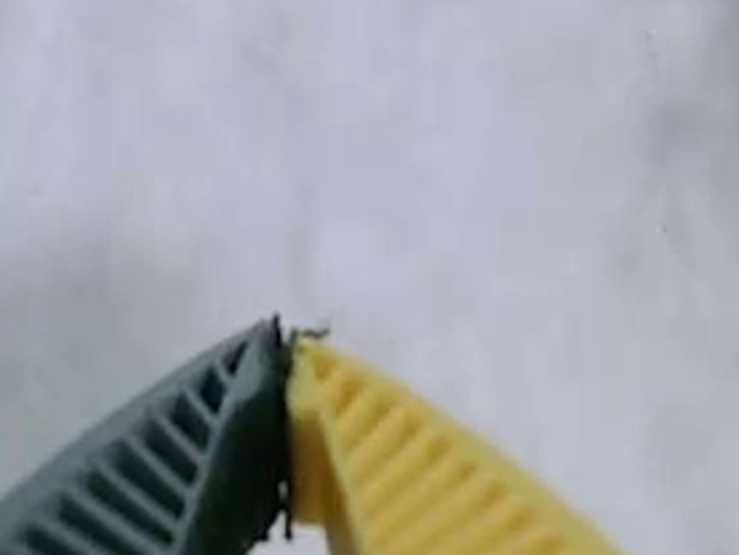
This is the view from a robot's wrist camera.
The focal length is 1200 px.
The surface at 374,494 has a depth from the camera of 0.108 m.
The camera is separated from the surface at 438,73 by 0.183 m.
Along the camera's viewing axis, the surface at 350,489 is 0.109 m out.
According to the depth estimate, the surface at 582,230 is 0.176 m from the camera.
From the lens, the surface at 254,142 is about 0.181 m away.
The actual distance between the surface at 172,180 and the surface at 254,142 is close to 0.014 m.
